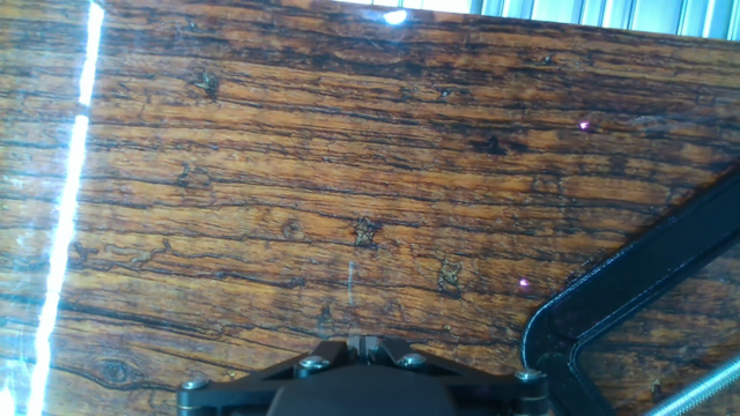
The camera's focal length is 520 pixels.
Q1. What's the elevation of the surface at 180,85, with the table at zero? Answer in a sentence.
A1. Its height is 0.0 cm.

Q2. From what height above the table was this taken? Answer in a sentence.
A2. It's 42.3 cm up.

